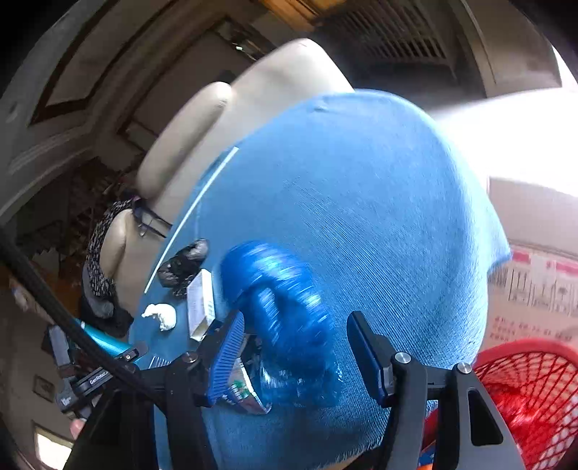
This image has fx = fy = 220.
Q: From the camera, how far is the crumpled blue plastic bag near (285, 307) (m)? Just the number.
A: 0.123
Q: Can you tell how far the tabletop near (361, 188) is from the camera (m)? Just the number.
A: 0.201
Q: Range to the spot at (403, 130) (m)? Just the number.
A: 0.199
